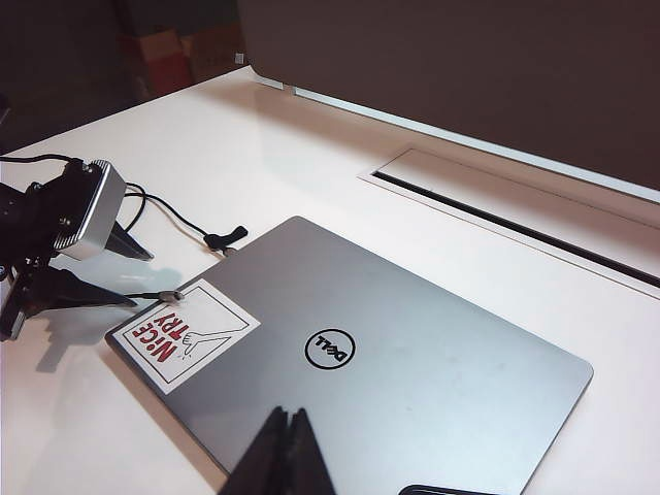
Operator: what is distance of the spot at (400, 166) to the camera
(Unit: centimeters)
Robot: 63.5
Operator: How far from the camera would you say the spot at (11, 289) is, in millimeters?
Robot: 349
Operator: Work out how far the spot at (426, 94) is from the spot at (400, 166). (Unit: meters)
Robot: 0.111
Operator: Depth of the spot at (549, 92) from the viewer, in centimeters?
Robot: 53.1
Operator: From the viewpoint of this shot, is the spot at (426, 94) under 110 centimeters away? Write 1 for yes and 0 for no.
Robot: 1
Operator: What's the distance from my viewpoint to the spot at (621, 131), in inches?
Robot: 19.7
